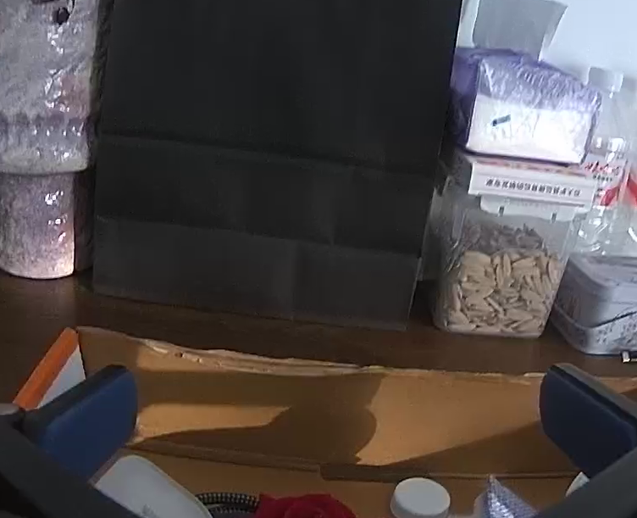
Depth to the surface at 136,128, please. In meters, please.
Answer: 0.45 m from the camera.
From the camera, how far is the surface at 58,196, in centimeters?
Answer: 48 cm or so.
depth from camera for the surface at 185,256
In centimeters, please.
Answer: Somewhere near 48 cm.
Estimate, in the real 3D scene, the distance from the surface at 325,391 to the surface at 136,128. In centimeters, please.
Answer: Estimated: 25 cm.
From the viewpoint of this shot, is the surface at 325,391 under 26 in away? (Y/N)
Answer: Y.
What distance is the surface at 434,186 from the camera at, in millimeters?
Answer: It's about 467 mm away.
